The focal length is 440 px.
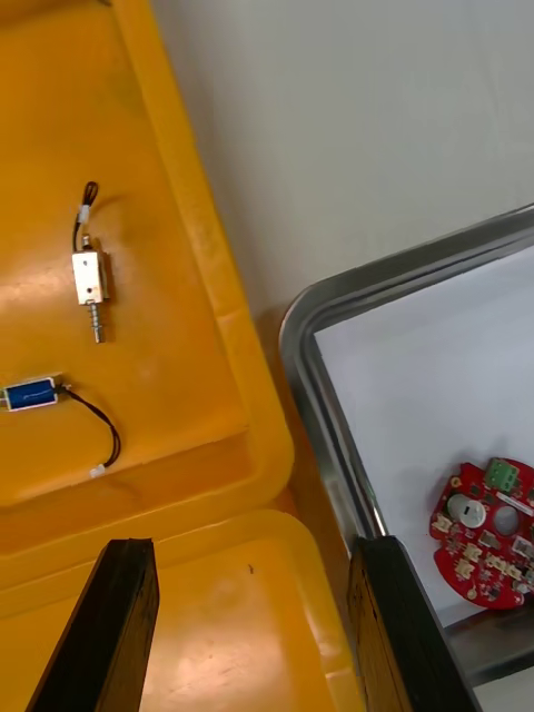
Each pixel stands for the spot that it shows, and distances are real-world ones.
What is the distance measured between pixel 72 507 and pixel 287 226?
8.02 inches

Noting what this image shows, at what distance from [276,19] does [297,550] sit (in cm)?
29.3

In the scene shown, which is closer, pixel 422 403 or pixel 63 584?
pixel 63 584

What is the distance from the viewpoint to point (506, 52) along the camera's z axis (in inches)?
10.18

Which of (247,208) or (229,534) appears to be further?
(247,208)

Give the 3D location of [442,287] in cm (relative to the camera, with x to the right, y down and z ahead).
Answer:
(11.3, -3.5, 26.6)

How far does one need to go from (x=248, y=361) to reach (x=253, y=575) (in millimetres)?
160

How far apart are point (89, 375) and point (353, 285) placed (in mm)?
164

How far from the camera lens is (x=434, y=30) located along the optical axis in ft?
0.840

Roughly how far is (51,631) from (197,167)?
29.5 cm

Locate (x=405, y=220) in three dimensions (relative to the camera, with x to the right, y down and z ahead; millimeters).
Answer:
(91, -76, 265)

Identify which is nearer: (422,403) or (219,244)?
(219,244)

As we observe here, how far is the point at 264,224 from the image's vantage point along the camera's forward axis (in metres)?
0.263

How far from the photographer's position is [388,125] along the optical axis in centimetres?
26.0

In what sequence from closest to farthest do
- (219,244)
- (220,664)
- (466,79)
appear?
1. (219,244)
2. (466,79)
3. (220,664)

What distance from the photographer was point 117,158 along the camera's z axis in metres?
0.256

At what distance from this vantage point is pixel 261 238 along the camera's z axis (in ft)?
0.864

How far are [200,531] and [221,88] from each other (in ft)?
0.803

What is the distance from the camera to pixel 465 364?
0.270 m

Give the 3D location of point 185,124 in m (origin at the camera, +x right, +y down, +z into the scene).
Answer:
(-0.032, -0.099, 0.194)

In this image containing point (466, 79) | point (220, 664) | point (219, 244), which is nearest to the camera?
point (219, 244)

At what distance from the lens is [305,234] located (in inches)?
10.38

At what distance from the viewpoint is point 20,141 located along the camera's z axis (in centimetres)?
25.3
